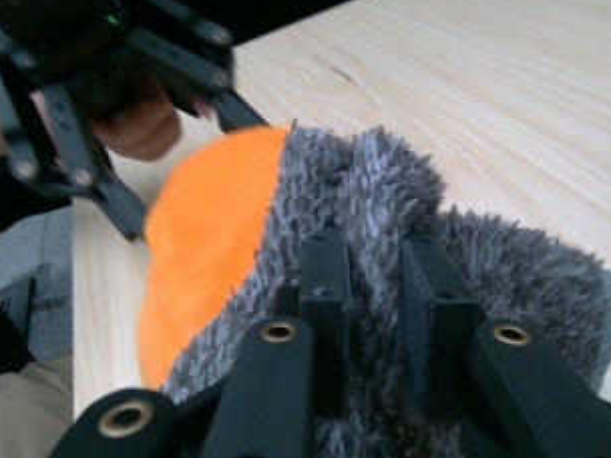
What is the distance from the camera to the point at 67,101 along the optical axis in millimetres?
186

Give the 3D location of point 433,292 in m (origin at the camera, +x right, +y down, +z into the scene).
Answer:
(0.021, 0.010, 0.070)

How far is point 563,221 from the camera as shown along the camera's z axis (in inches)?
8.87

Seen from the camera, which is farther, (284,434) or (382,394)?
(382,394)

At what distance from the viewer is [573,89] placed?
30.9cm

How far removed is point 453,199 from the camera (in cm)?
25.8

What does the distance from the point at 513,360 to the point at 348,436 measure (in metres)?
0.035

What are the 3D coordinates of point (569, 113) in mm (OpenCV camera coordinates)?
(181, -79, 290)

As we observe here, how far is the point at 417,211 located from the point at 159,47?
153 mm

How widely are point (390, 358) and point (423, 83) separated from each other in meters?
0.332

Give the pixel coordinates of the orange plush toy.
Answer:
[204, 232]

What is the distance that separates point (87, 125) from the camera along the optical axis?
18.8 centimetres

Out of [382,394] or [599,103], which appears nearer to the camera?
[382,394]

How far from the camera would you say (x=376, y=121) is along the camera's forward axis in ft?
1.123

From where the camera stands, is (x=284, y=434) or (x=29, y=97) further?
(x=29, y=97)

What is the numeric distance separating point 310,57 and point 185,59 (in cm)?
29.7

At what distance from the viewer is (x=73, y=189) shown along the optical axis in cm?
18.2

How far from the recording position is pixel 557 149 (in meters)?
0.267
